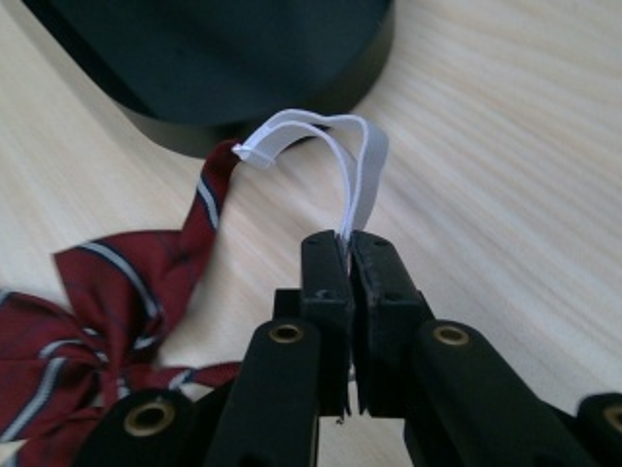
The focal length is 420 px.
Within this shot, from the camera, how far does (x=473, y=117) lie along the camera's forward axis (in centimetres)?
18.7

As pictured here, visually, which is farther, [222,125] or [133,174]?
[133,174]

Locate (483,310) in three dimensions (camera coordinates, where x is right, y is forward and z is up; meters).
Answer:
(0.064, 0.158, -0.029)

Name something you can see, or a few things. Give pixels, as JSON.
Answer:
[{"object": "bow tie", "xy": [59, 341]}]

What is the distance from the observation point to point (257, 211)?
184mm

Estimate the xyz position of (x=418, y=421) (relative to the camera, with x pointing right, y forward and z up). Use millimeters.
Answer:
(17, 68, -30)

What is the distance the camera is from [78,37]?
23.3 cm

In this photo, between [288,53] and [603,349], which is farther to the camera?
[288,53]

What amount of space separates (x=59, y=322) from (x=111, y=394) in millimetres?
41

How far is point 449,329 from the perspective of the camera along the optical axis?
2.80 inches

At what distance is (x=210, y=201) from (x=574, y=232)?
0.147 meters

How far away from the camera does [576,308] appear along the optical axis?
0.155 m

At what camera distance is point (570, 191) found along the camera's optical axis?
17.0 centimetres

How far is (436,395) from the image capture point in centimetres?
6.0

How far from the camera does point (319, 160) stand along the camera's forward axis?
0.189 meters

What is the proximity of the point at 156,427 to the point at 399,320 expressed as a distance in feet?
0.138

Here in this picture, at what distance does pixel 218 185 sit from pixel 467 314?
0.115 meters
